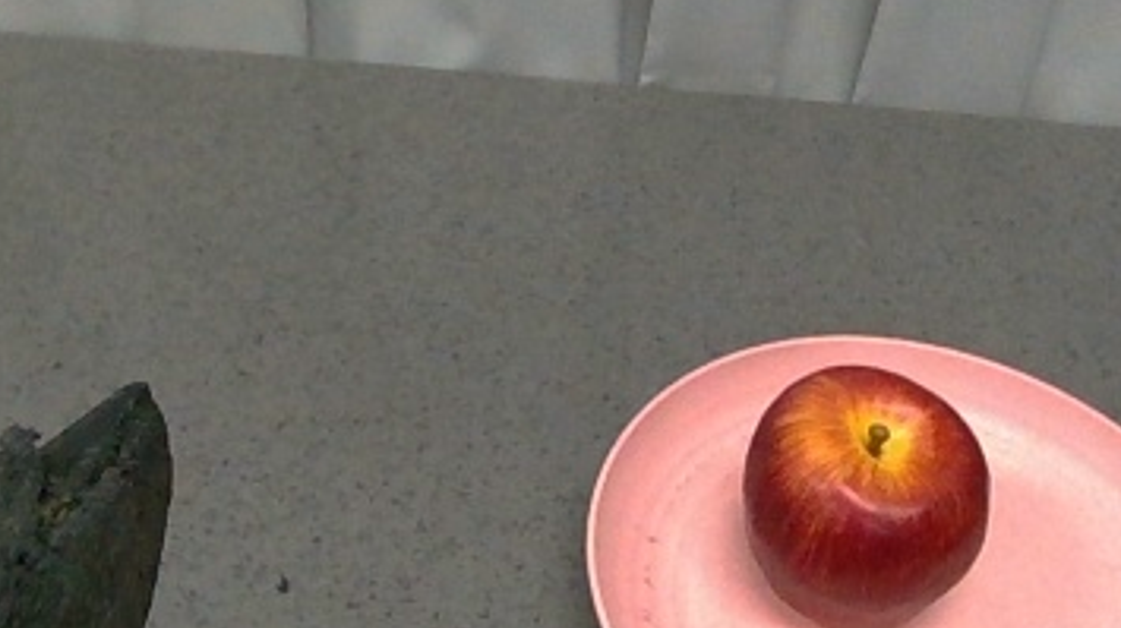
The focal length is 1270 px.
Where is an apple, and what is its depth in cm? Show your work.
Position in the image: (866, 474)
Edge pixels: (754, 428), (967, 570)
Size in the image = √((967 - 754)² + (570 - 428)²) = 256 px
Real size ≈ 7.9 cm
Depth = focal length × real size / size in the image = 1270 × 7.9 / 256 = 39.2 cm
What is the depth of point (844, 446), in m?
0.401
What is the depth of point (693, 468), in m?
0.469
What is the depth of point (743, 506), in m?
0.459
